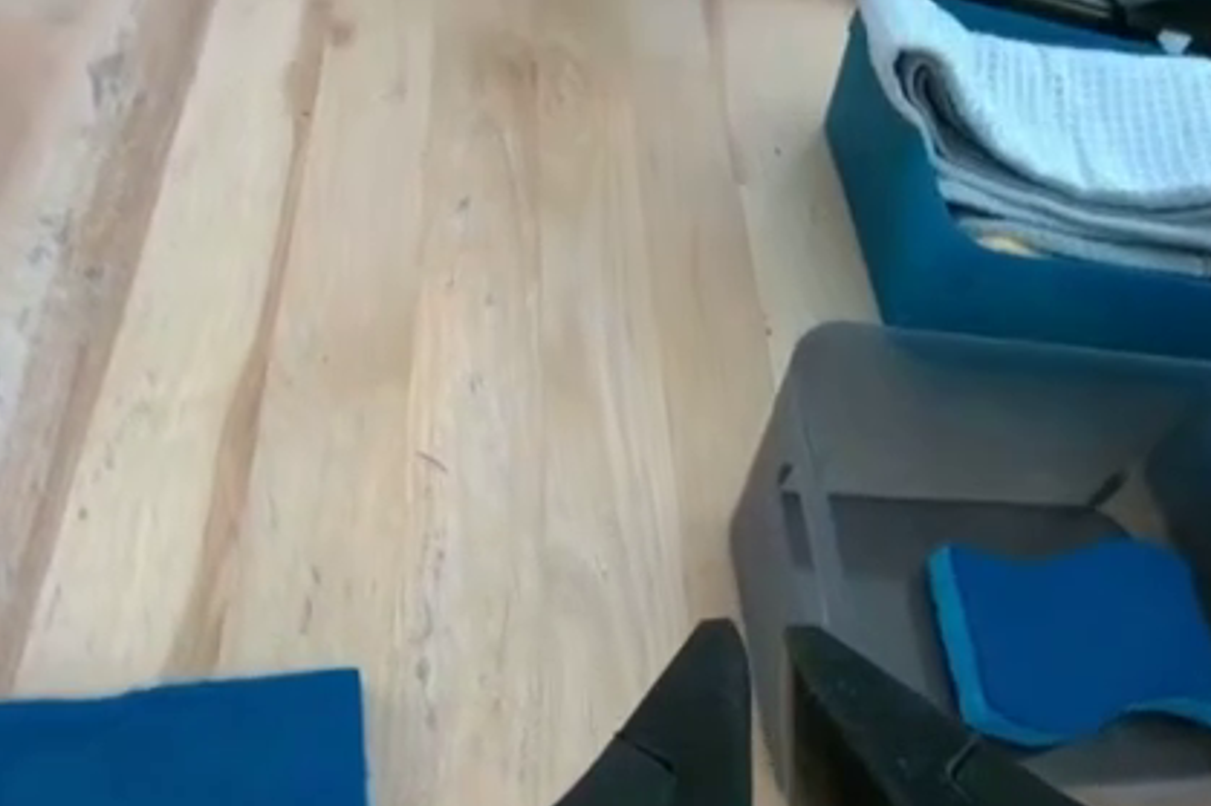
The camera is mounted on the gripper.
what is distance of the blue sponge at (1076, 639) to the camera

32.2 centimeters

Compute the depth of the white cloth at (1108, 160) in camera coordinates.

40.1 centimeters

For a two-finger grasp, how wide is the blue sponge at (1076, 639)?

6.5 centimeters

